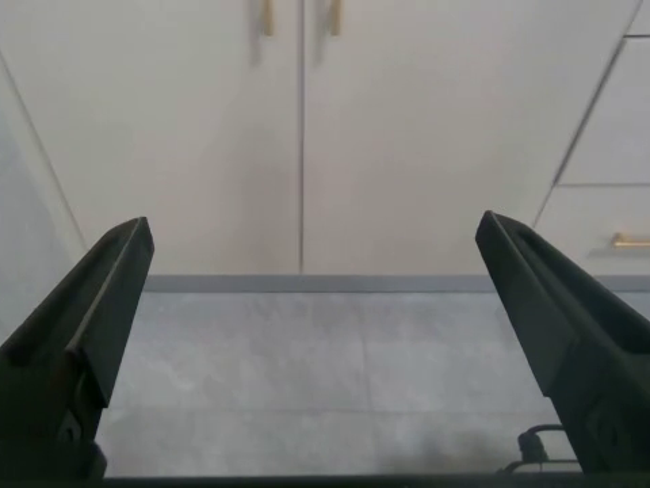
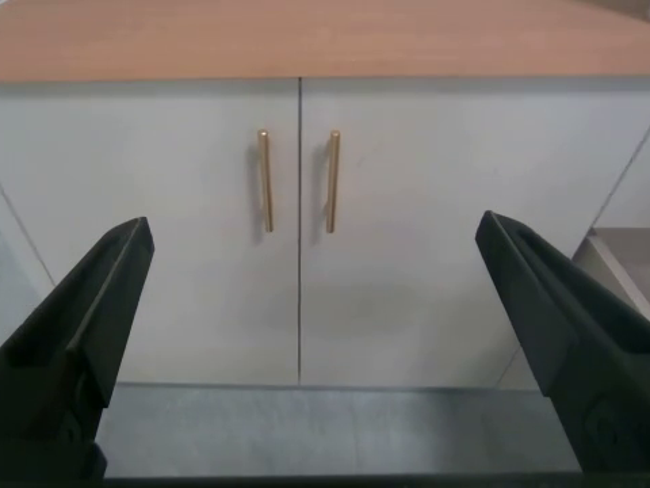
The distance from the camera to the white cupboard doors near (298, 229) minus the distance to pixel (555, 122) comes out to 10 cm.
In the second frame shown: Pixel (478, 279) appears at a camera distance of 69 cm.
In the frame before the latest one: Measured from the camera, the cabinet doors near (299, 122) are 63 cm away.
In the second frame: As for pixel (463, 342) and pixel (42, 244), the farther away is pixel (463, 342).
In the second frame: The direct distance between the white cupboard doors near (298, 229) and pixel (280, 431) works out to 54 cm.
